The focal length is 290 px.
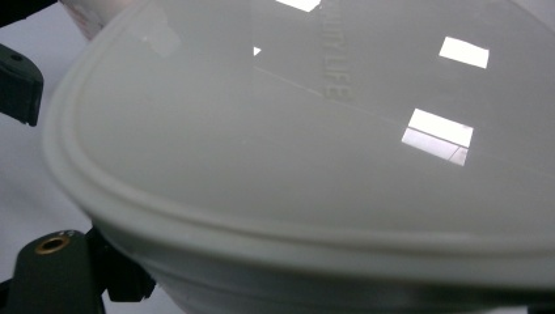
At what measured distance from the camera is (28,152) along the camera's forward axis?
200 mm

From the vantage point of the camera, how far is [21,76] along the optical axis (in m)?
0.095

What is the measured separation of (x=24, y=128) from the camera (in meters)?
0.216

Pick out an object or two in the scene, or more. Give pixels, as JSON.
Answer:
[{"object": "smooth lid", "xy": [313, 131]}]

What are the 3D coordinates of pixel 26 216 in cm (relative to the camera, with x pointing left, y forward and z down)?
(14.8, 16.7, 3.6)

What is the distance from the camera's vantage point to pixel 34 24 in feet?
1.107

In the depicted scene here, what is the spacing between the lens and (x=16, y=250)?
15.2cm

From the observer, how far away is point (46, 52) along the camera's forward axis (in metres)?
0.290

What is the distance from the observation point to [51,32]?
0.323 m

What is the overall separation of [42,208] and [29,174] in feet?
0.112

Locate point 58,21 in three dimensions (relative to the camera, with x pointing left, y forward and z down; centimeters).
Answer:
(26.4, 34.2, -16.3)

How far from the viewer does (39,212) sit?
0.553 ft
